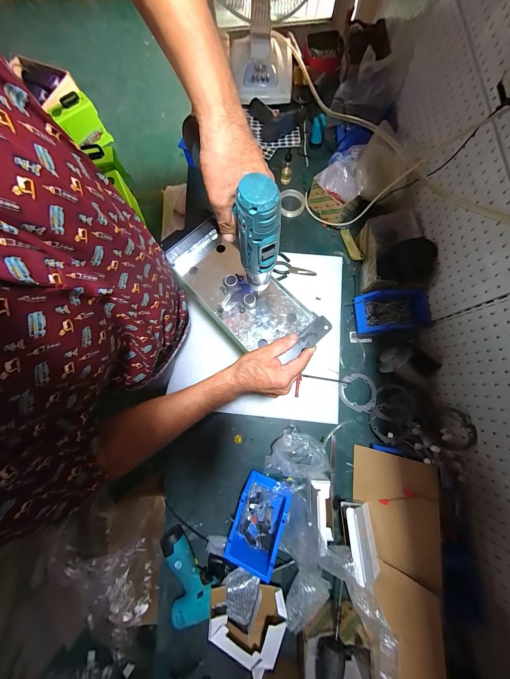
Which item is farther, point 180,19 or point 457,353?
point 457,353

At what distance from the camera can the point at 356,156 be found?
0.621 metres

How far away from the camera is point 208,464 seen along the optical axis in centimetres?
63.6

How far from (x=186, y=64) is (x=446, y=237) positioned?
2.201ft

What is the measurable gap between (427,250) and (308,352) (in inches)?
20.52

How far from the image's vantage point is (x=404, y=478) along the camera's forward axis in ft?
1.713

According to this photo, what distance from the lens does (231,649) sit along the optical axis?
455 millimetres

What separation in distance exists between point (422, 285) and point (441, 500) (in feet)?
1.708

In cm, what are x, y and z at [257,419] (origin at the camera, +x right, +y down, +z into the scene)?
(0.9, 23.2, 63.7)

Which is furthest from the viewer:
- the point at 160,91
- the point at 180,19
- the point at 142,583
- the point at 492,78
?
the point at 160,91

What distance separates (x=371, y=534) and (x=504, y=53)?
104.6cm

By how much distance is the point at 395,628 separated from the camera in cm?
45.0

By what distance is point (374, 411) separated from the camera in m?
0.625

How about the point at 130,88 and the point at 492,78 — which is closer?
the point at 492,78

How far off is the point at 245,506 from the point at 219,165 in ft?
2.341

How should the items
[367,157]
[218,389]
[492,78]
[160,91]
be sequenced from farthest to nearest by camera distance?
[160,91], [367,157], [492,78], [218,389]

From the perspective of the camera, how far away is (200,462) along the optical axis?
2.096 ft

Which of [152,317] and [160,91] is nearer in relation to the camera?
[152,317]

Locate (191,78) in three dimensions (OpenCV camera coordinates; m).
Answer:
(-0.053, -0.225, 0.189)

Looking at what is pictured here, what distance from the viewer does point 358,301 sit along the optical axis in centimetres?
66.3

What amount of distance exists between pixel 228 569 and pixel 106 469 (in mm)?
484

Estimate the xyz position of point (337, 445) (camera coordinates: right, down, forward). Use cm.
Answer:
(23.7, 30.0, 62.0)

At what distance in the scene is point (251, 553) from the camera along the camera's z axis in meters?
0.531
